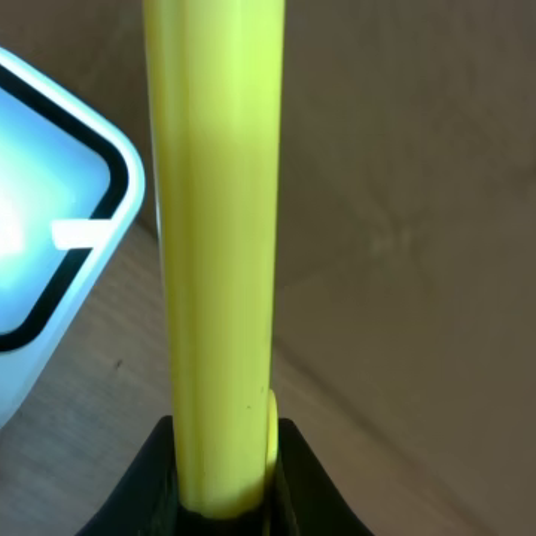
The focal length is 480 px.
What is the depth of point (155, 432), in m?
0.084
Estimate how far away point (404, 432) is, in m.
0.309
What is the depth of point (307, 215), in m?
0.223
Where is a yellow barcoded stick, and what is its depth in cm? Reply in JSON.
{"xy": [215, 37], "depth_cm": 5.0}
